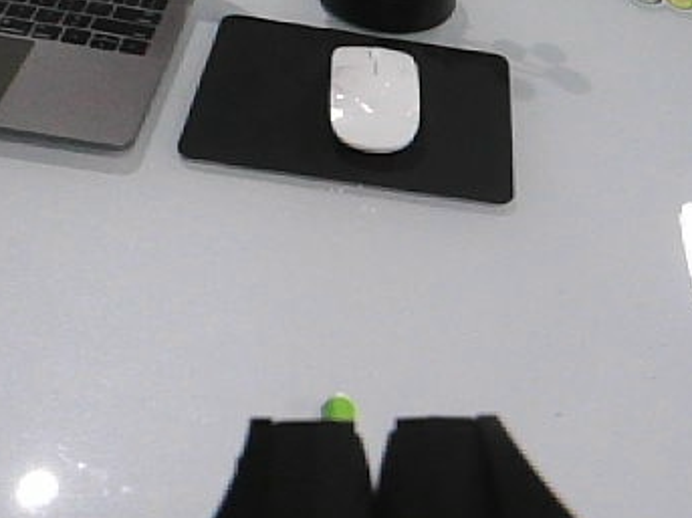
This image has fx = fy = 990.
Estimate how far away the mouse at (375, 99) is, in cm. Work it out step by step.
Actual span: about 5.7 cm
Edges: (329, 99), (418, 99)
Span in pixels = 418 - 329 = 89 px
Distance = focal length * actual span / span in pixels = 990 * 5.7 / 89 = 63.4 cm
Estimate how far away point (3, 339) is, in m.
0.488
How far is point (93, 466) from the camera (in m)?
0.444
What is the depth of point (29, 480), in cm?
43.5
